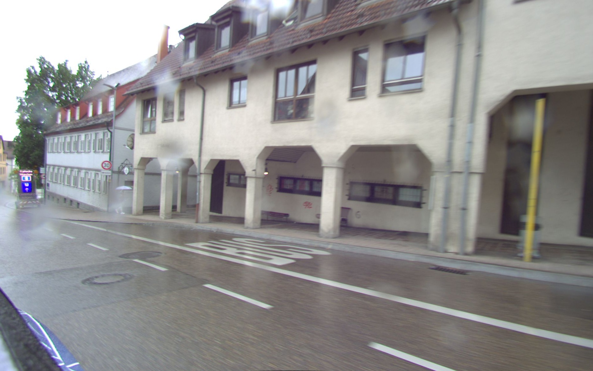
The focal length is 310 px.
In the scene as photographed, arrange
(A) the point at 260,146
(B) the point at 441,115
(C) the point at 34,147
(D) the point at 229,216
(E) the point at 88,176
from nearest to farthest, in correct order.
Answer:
(B) the point at 441,115
(A) the point at 260,146
(D) the point at 229,216
(E) the point at 88,176
(C) the point at 34,147

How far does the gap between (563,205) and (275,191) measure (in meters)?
10.8

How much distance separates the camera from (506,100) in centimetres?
710

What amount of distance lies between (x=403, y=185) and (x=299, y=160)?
494cm

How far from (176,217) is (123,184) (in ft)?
20.5

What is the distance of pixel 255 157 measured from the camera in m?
11.9

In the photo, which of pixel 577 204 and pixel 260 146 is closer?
pixel 577 204

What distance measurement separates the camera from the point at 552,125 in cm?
859

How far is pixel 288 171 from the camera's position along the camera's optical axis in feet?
48.4

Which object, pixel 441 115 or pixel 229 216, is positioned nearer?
pixel 441 115

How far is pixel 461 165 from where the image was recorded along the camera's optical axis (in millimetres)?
7337

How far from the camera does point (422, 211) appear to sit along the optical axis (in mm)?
10785

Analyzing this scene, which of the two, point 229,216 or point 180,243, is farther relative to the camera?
point 180,243

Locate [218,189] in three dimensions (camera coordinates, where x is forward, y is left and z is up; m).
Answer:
(18.23, 4.33, -0.31)

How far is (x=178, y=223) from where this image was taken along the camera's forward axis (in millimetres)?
14865

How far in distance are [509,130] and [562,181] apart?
1927 mm

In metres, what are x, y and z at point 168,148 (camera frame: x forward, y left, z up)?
(16.19, 6.50, 1.85)

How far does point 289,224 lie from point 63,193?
1016 inches

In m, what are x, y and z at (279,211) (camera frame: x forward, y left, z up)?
(15.11, 0.64, -1.28)

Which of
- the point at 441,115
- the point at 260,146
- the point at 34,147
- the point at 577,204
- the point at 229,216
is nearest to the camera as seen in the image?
the point at 441,115

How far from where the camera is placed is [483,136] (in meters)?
7.03

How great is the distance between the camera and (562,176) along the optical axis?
8.41 metres

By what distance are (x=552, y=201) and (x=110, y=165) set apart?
74.1 feet
